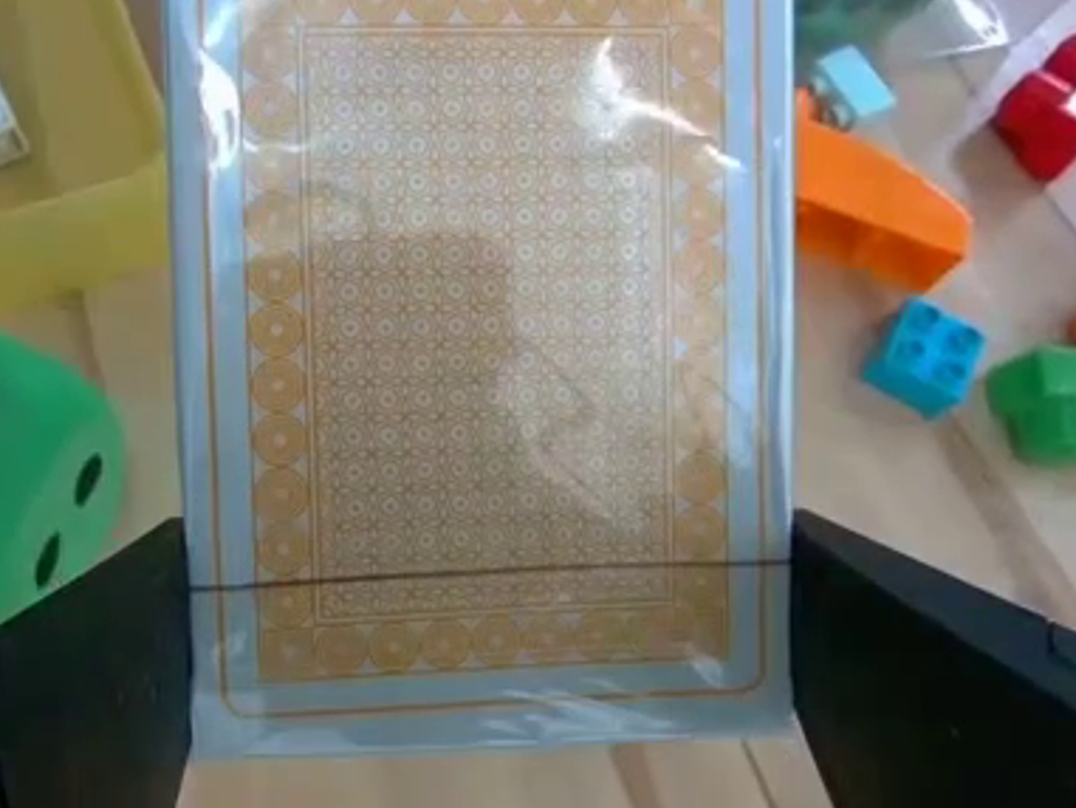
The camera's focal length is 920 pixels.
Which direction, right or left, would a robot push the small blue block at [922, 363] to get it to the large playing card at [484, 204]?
left
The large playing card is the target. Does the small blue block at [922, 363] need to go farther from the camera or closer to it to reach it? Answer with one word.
closer
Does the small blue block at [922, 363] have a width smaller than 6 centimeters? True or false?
true
